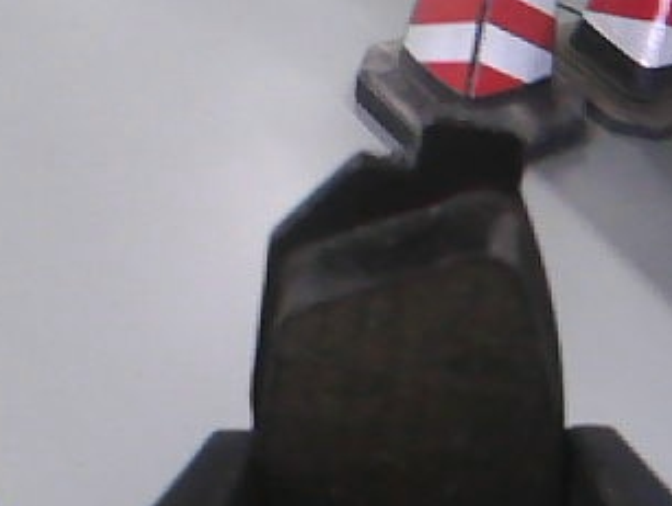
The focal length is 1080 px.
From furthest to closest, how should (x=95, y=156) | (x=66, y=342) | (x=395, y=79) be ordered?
(x=395, y=79) > (x=95, y=156) > (x=66, y=342)

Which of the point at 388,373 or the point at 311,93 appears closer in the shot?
the point at 388,373

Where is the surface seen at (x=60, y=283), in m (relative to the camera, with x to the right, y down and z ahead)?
(-0.391, 0.043, 1.572)

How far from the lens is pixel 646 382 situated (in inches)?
59.53

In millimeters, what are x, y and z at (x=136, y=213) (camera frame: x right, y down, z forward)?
(-307, -62, 1695)

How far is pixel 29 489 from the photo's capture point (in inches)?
51.71

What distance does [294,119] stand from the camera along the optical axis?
75.44 inches

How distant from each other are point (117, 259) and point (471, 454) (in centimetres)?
152.5

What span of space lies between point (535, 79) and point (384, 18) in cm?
45.5

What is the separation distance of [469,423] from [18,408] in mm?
1351

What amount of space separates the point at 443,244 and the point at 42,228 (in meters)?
1.595

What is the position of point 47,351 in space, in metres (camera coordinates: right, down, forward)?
(-0.384, 0.131, 1.476)

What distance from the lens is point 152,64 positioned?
2008mm

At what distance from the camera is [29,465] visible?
4.388ft

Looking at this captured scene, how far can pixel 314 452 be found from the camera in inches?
5.07

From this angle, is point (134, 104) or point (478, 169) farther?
point (134, 104)

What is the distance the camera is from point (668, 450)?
1.423m

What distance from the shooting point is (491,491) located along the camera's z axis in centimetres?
13.0

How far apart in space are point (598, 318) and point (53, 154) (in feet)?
2.987

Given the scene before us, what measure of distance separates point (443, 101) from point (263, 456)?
1.736 m

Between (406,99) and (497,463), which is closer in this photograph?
(497,463)

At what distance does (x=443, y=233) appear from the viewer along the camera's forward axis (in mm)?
126

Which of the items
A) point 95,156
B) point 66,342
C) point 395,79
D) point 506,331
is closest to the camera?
point 506,331
